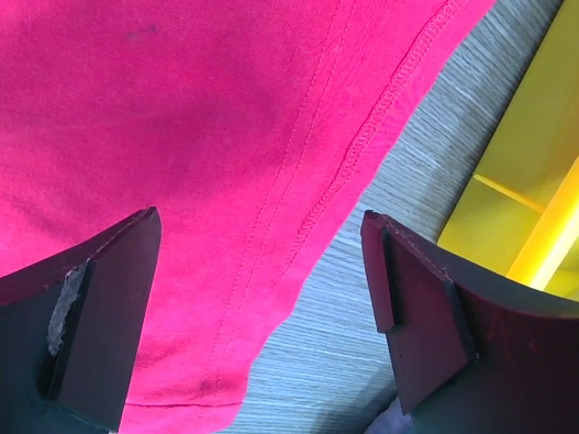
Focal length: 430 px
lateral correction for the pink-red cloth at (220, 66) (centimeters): left: 1.5
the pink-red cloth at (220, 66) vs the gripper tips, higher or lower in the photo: higher
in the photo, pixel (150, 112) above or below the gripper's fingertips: above
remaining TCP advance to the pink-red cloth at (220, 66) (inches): 1.8
